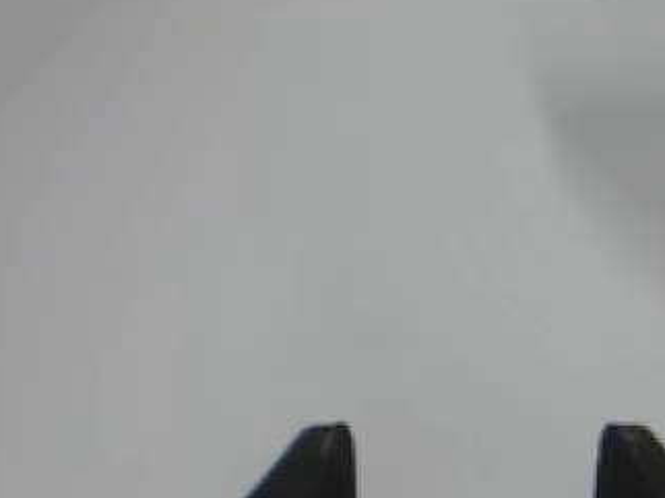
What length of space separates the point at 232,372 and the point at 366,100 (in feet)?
0.639

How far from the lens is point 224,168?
53.3 centimetres

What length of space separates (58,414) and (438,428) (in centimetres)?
15.4

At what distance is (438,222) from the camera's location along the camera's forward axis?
49.6cm

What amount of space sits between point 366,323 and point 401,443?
0.065 meters

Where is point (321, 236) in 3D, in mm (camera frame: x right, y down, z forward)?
(-5, -6, 494)

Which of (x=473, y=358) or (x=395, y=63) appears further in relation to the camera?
(x=395, y=63)

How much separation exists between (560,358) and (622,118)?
174 mm

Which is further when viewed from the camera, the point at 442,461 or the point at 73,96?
the point at 73,96

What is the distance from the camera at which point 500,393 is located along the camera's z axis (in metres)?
0.424

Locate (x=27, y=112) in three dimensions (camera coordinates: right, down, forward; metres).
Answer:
(-0.163, -0.074, 0.575)

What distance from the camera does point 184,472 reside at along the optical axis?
0.409m

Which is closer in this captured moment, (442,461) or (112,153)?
(442,461)

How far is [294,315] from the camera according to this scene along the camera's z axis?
1.512 ft

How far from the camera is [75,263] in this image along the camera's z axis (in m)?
0.492

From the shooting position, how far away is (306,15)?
0.628 m

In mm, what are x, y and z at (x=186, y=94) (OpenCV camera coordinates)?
(-81, -87, 579)

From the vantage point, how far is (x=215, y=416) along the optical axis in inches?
16.78

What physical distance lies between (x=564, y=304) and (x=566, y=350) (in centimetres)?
2.7

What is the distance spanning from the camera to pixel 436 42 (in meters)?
0.602

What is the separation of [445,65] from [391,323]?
196 millimetres
